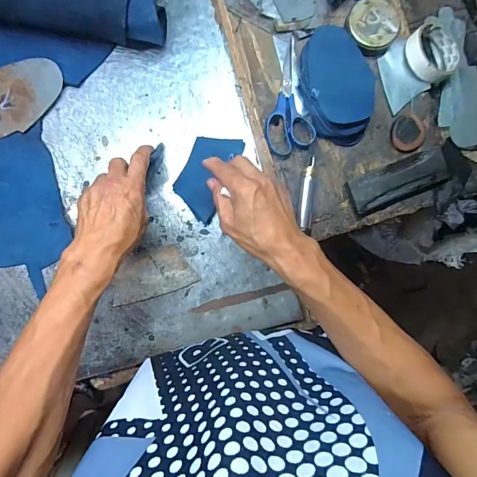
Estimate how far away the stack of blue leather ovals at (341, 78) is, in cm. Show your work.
Edges: (338, 26), (334, 143)
Real span ≈ 16.9 cm
Apparent span = √((338 − 334)² + (143 − 26)²) = 117 px
Focal length ≈ 350 px
Depth = focal length × real span ÷ apparent span = 350 × 16.9 ÷ 117 = 50.6 cm
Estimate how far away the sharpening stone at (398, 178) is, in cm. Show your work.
Edges: (351, 200), (445, 163)
Real span ≈ 15.0 cm
Apparent span = √((445 − 351)² + (200 − 163)²) = 101 px
Depth = focal length × real span ÷ apparent span = 350 × 15.0 ÷ 101 = 52.0 cm
